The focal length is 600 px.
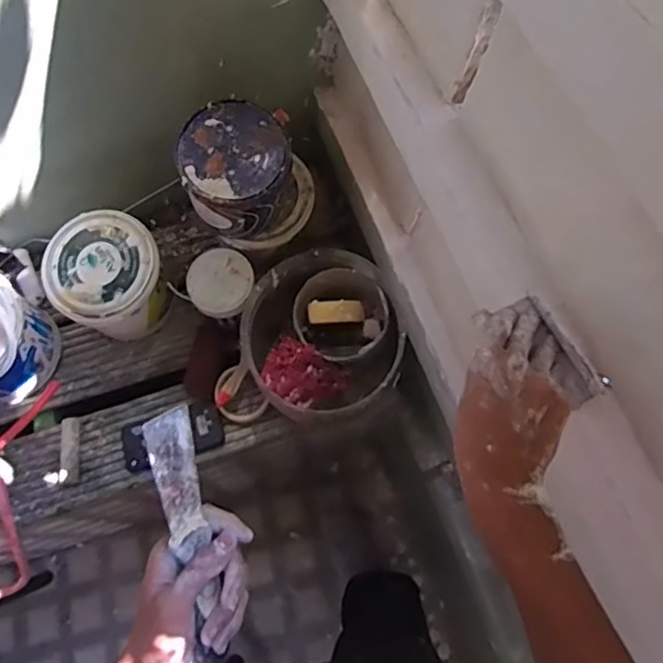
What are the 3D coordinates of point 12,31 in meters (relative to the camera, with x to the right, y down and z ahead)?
(-0.382, -0.356, 0.647)

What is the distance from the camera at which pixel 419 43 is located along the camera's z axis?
2.035ft

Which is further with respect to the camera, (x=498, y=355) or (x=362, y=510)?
(x=362, y=510)

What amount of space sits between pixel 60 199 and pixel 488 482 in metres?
0.870

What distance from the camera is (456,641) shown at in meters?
1.465

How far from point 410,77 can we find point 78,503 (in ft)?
2.707

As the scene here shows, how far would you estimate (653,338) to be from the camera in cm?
47.7

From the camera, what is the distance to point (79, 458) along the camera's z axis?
1.001m

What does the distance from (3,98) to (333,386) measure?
0.623 meters

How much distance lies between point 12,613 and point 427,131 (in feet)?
4.596

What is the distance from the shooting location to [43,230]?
1032mm

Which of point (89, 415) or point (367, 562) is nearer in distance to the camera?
point (89, 415)

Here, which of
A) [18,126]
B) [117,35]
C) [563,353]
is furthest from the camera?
[18,126]

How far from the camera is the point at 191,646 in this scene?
446 mm

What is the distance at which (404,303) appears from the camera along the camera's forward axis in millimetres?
869

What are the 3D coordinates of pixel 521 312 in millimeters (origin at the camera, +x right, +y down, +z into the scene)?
(161, -20, 540)

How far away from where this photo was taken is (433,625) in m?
1.485

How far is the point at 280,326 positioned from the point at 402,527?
0.713 meters

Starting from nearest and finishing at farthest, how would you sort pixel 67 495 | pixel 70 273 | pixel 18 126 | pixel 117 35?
pixel 117 35 < pixel 18 126 < pixel 70 273 < pixel 67 495

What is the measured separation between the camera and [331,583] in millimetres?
1500

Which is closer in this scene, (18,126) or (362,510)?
(18,126)

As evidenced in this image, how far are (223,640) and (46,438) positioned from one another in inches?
27.10

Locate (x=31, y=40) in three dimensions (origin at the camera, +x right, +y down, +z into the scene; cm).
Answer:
(-36.9, -35.6, 66.8)
